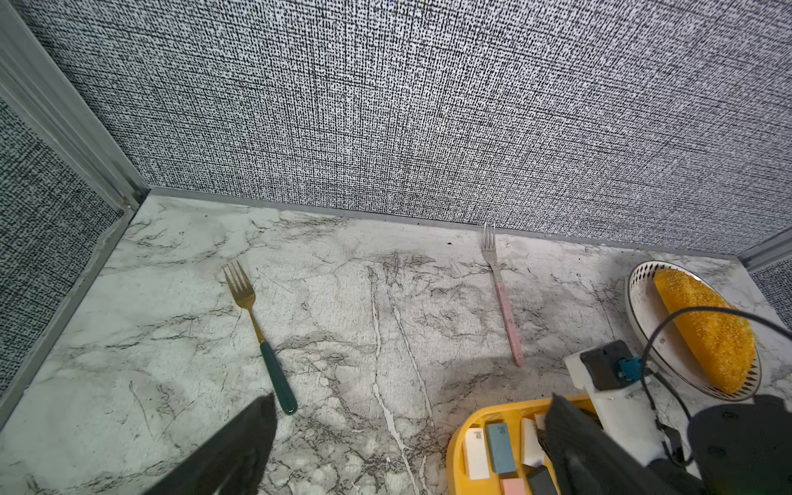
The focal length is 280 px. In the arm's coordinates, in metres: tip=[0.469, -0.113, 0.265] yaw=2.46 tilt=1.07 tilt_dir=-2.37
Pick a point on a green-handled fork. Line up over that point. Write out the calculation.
Green-handled fork: pixel (279, 382)
Where the gripper would land: (359, 437)
Offset right in the picture: about -0.092 m
Offset up in the picture: about 0.048 m
Picture right, in the arm's axes = (cos(yaw), sin(yaw)) = (cos(2.46), sin(2.46)) = (-0.777, 0.630)
Picture up, in the arm's axes = (-sin(yaw), cos(yaw)) = (-0.630, -0.777)
Move = offset right * picture right + offset up * picture up = -0.092 * (-0.777, 0.630) + 0.048 * (-0.630, -0.777) = (0.041, -0.095) m
New position = tip + move = (0.469, -0.113) + (0.041, -0.095) = (0.510, -0.208) m
Distance to move = sqrt(0.041^2 + (-0.095)^2) = 0.103 m
Lined up before moving (within 0.02 m)? 0.103 >= 0.02, so no
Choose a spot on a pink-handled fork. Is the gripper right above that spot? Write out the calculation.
Pink-handled fork: pixel (508, 316)
Where the gripper would land: (359, 437)
Offset right in the picture: about 0.202 m
Offset up in the picture: about 0.138 m
Picture right, in the arm's axes = (cos(yaw), sin(yaw)) = (cos(2.46), sin(2.46)) = (-0.777, 0.630)
Picture up, in the arm's axes = (-sin(yaw), cos(yaw)) = (-0.630, -0.777)
Move = offset right * picture right + offset up * picture up = 0.202 * (-0.777, 0.630) + 0.138 * (-0.630, -0.777) = (-0.244, 0.020) m
New position = tip + move = (0.469, -0.113) + (-0.244, 0.020) = (0.225, -0.093) m
Distance to move = sqrt((-0.244)^2 + 0.020^2) = 0.245 m
Lined up (within 0.02 m)? 0.245 >= 0.02, so no
